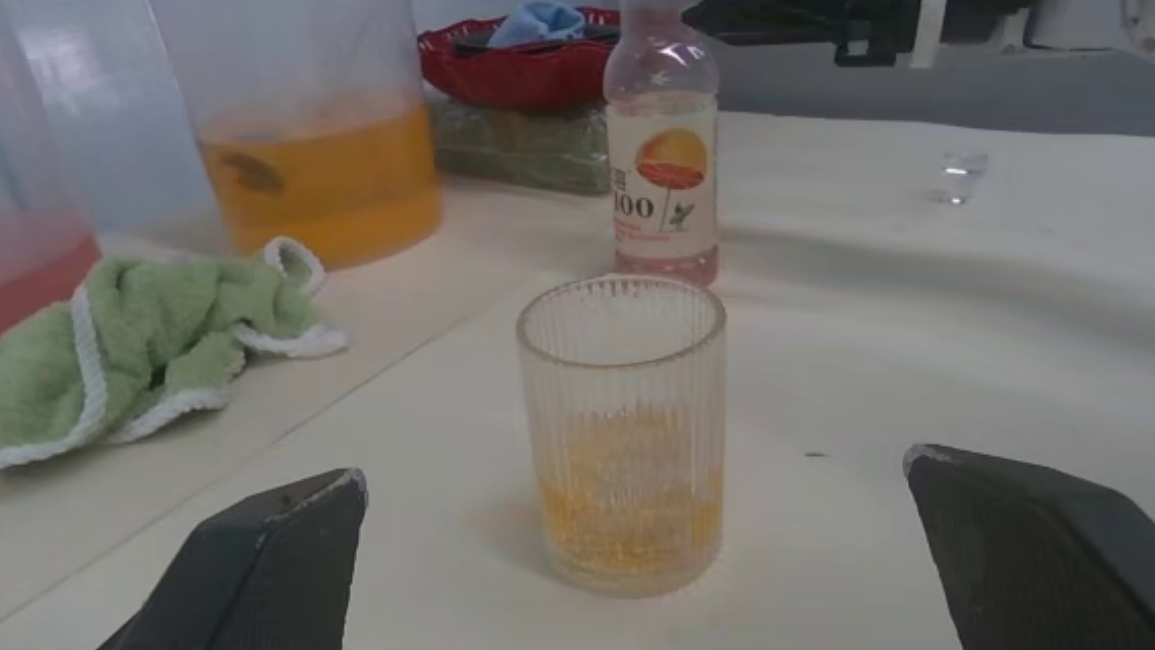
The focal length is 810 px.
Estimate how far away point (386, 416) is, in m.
0.40
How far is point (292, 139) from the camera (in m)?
0.51
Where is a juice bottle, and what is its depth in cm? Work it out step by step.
Position in the image: (661, 74)
Opposite edges: (610, 103), (716, 103)
Span in the image = 716 - 610 = 106 px
Physical span ≈ 5.7 cm
Distance = focal length * physical span / span in the image = 810 * 5.7 / 106 = 43.6 cm
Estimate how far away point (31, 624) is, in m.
0.30
